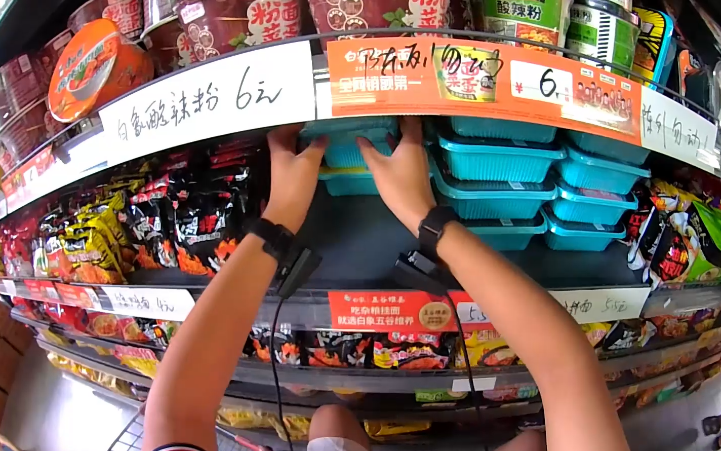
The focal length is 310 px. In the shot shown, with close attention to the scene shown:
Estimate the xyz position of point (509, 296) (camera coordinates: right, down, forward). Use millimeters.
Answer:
(159, 70, 296)

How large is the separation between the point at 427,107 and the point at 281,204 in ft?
0.635

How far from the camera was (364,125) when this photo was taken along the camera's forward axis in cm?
41.5

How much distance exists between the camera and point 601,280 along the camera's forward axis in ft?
1.354

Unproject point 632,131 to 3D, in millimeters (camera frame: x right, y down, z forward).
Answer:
(273, -108, 213)

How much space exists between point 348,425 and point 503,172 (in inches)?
24.53

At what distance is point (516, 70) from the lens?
8.36 inches

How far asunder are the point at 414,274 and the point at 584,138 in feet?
1.025

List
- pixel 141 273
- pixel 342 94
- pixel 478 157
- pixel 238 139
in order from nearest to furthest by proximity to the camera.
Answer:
1. pixel 342 94
2. pixel 478 157
3. pixel 141 273
4. pixel 238 139

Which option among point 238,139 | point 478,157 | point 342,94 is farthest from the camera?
point 238,139

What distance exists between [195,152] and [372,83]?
20.10 inches

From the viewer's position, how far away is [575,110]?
0.708 feet

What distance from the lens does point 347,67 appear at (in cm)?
22.1

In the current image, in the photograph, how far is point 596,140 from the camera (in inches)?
13.06

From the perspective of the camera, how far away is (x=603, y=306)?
37.4 centimetres

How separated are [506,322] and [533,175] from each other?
8.33 inches

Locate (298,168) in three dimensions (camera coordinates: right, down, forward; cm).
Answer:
(-7.1, -6.6, 35.0)

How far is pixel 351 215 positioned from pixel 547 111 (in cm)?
41.6

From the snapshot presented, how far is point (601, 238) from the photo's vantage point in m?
0.423

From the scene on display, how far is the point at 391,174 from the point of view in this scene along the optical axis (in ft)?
1.173

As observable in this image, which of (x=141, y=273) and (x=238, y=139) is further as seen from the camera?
(x=238, y=139)

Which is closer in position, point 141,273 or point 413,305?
point 413,305

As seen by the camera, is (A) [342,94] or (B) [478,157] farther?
(B) [478,157]
